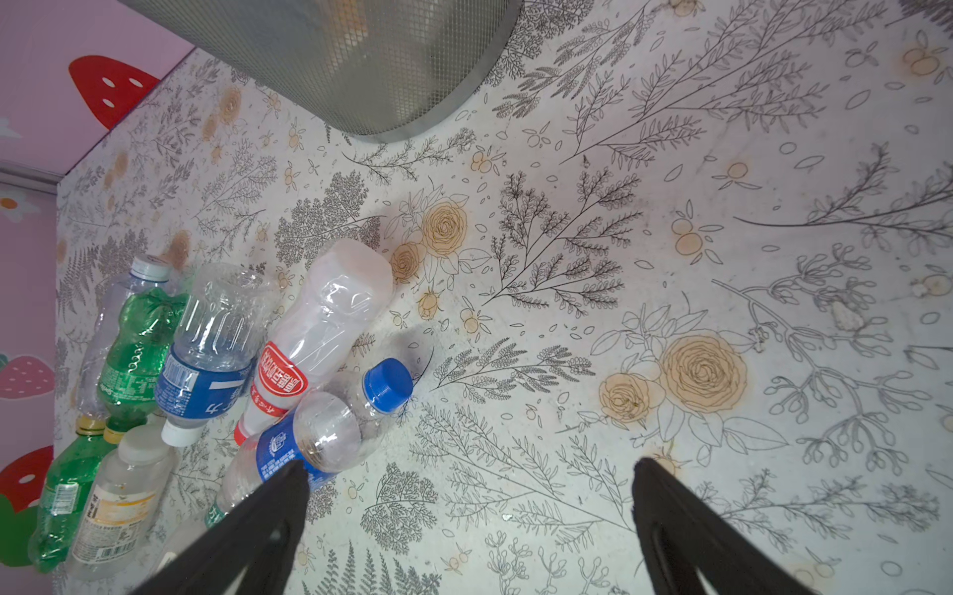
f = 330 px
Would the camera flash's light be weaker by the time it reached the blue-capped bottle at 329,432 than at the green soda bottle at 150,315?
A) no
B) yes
A)
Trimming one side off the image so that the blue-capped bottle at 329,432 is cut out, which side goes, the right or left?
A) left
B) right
A)
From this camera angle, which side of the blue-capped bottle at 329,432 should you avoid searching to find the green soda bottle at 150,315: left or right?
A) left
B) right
B)
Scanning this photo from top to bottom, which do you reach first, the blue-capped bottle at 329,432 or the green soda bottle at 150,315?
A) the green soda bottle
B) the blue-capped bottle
A)
